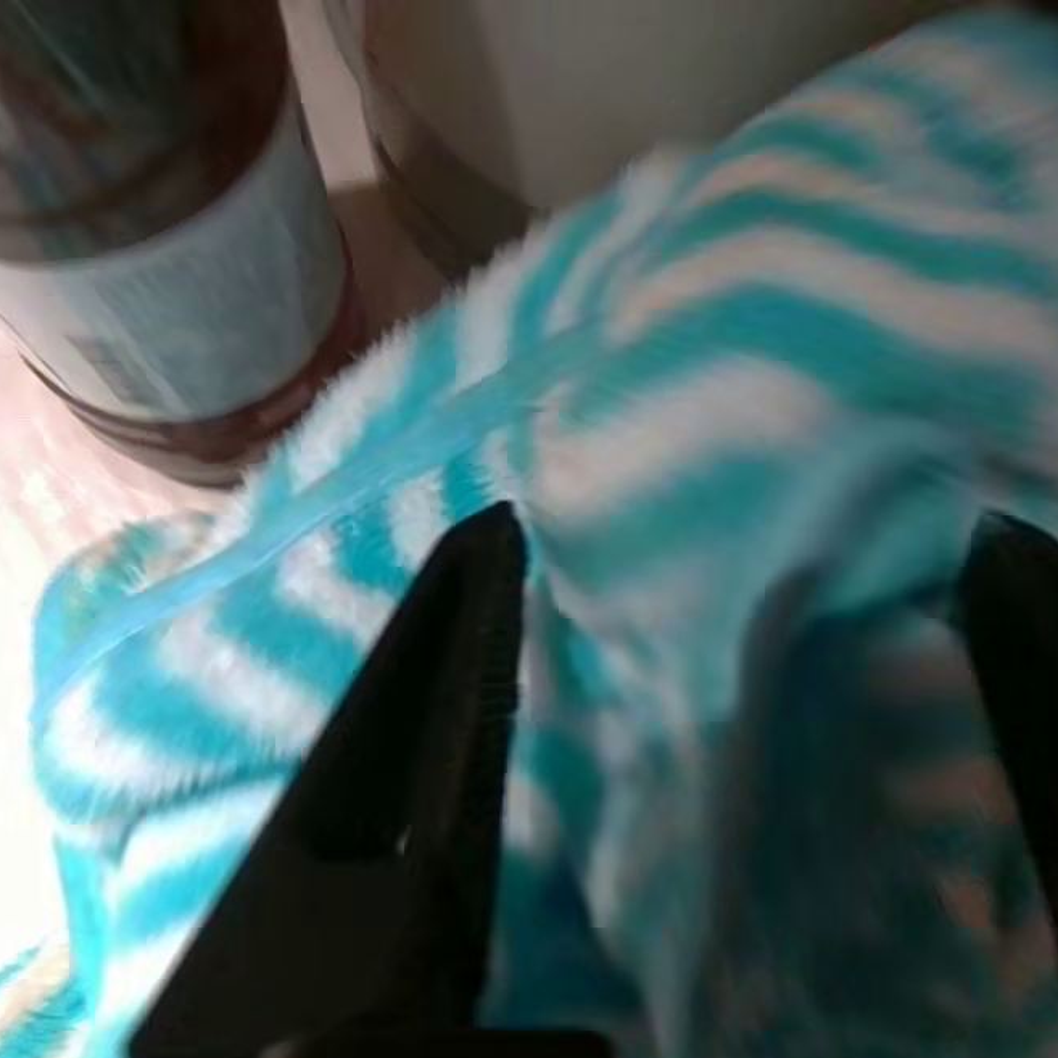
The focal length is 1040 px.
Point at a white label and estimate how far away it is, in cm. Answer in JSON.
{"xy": [171, 324], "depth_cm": 18.0}
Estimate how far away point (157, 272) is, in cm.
16.8
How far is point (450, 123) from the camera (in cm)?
19.6
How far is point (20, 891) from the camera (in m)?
0.214
